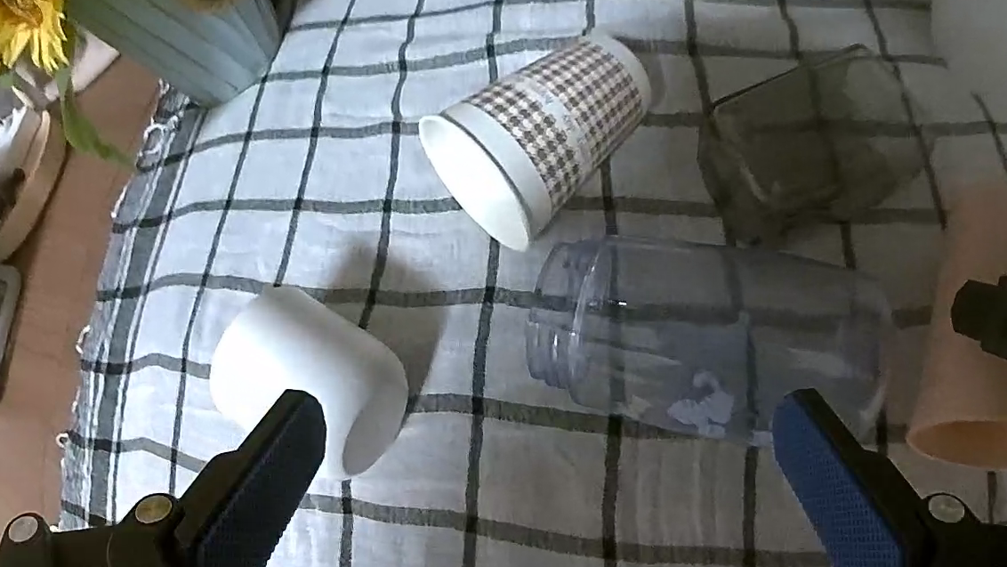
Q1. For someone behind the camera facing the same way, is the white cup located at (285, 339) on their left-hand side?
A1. yes

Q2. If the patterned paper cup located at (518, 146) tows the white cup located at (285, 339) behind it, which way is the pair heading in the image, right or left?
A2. right

